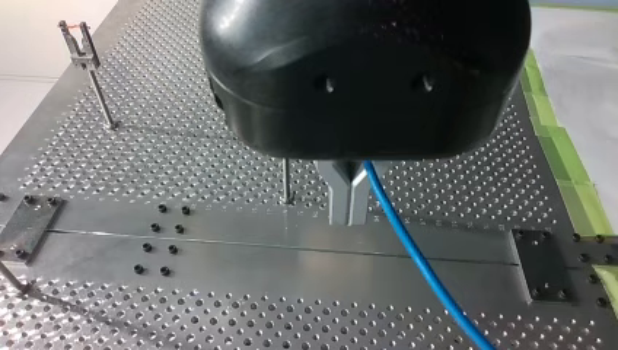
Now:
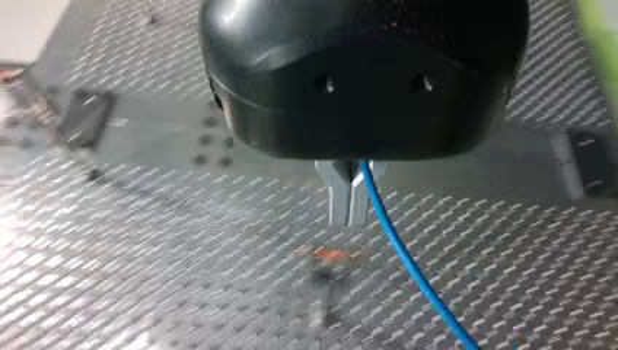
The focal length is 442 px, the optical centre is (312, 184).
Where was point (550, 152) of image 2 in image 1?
[499, 253]
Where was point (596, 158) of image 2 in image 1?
[546, 259]
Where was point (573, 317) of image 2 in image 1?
out of view
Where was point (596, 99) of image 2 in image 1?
[542, 200]
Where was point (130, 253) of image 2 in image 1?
out of view
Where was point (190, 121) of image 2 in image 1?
[134, 229]
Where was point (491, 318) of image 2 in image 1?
out of view
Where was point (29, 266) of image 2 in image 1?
out of view
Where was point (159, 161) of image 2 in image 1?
[97, 272]
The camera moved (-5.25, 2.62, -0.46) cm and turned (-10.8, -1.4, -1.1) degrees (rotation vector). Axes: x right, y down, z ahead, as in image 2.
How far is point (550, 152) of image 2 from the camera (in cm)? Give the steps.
Match in image 1: (499, 253)
Lens distortion: small
Without the rotation = (499, 253) rotated by (10.8, 1.4, 1.1) degrees = (509, 173)
Parallax in x = 509 - 550 = -41 px
Pixels from centre = 509 - 312 = 197 px
Depth = (focal length * move right - pixels from centre * move ahead) / parallax = (442 * (-5.25) - 197 * (-0.46)) / (-41) = (-2320.5 - (-90.62)) / (-41) = -2229.88 / (-41) = 54.4 cm
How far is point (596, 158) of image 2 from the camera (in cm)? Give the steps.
Match in image 1: (546, 259)
Lens distortion: small
Without the rotation = (546, 259) rotated by (10.8, 1.4, 1.1) degrees = (556, 180)
Parallax in x = 556 - 596 = -40 px
Pixels from centre = 556 - 312 = 244 px
Depth = (focal length * move right - pixels from centre * move ahead) / parallax = (442 * (-5.25) - 244 * (-0.46)) / (-40) = (-2320.5 - (-112.24)) / (-40) = -2208.26 / (-40) = 55.2 cm
